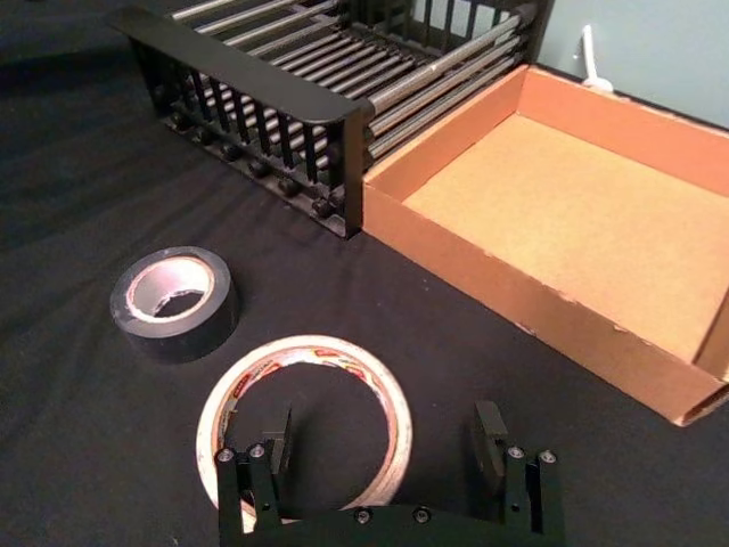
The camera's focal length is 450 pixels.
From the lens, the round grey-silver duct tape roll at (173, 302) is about 9.9 in away.
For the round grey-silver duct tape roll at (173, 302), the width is 2.2 in.
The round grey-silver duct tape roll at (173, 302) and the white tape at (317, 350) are 3.5 in apart.
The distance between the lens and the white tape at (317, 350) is 8.9 in.
